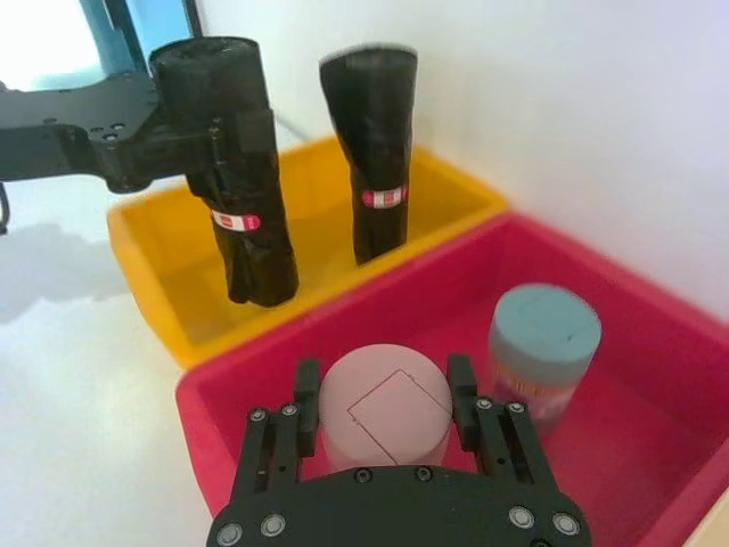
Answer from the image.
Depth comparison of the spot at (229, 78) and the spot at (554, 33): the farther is the spot at (554, 33).
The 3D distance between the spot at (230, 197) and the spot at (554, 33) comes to 8.2 inches.
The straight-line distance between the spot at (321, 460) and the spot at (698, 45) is 10.9 inches.
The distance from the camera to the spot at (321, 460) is 9.8 inches.
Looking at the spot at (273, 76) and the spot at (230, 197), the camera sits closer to the spot at (230, 197).
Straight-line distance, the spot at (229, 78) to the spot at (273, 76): 15.0 inches.
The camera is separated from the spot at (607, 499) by 8.9 inches.
